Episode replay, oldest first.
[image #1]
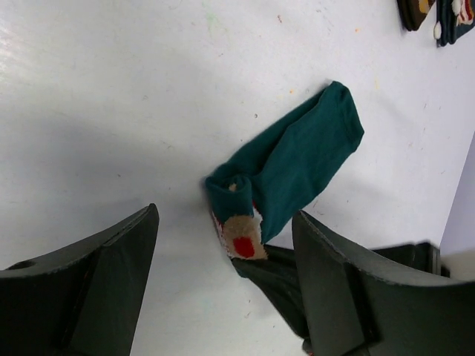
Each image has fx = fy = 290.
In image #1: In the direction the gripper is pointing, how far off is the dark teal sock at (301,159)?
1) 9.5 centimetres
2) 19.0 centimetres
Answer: 1) 9.5 centimetres
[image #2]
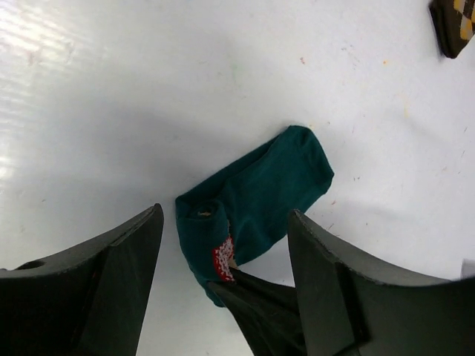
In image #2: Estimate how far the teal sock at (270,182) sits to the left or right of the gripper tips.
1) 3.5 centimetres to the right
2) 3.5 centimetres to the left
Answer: 1) 3.5 centimetres to the right
